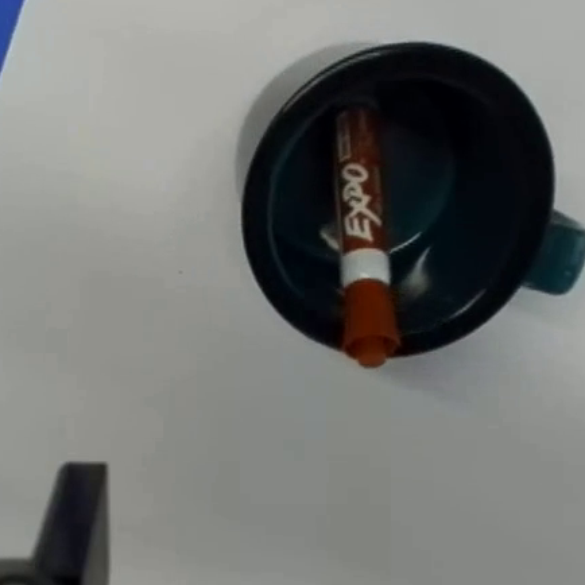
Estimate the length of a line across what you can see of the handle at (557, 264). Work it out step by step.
Physical span ≈ 2.7 cm
Endpoints: (546, 293), (575, 222)
Apparent span = √((575 − 546)² + (293 − 222)²) = 77 px
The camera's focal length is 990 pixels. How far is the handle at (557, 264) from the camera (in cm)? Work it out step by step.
Depth = focal length × physical span ÷ apparent span = 990 × 2.7 ÷ 77 = 34.7 cm
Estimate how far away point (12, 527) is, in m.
0.474
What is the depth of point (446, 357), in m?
0.443
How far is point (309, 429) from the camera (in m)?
0.456
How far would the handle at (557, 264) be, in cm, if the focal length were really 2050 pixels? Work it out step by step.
Depth = focal length × physical span ÷ apparent span = 2050 × 2.7 ÷ 77 = 71.9 cm
